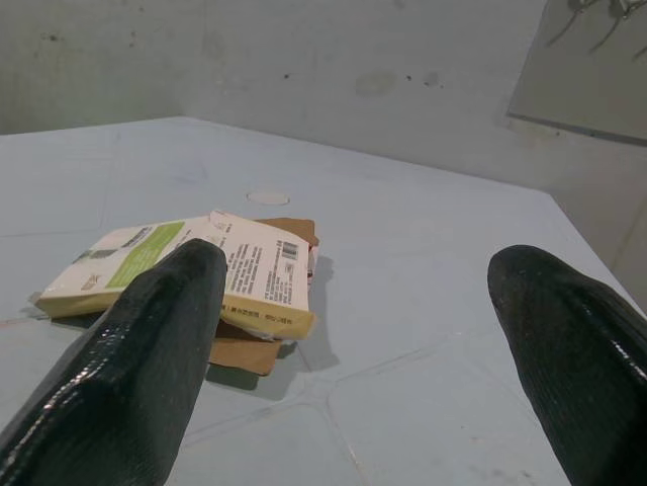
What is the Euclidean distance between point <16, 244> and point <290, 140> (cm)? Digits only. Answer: 62.4
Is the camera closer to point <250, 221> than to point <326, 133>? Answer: Yes
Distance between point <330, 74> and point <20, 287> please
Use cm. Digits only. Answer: 73.6
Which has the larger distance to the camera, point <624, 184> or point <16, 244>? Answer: point <624, 184>
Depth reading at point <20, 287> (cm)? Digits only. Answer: 25.5
